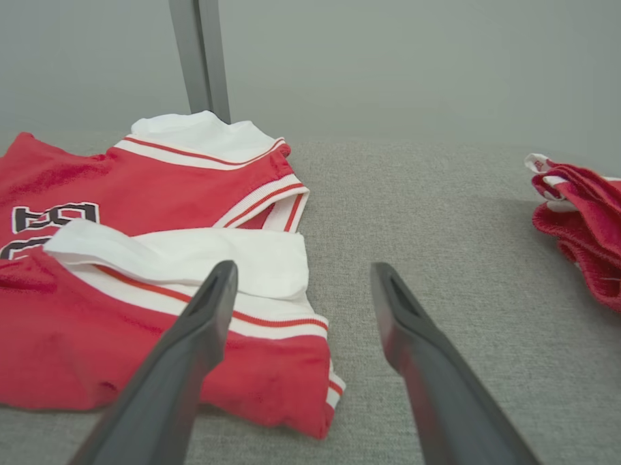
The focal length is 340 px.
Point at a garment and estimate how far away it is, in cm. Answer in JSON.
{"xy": [26, 332], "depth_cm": 14.8}
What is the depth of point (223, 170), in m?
0.28
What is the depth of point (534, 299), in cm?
19.2
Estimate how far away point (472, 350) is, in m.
0.17
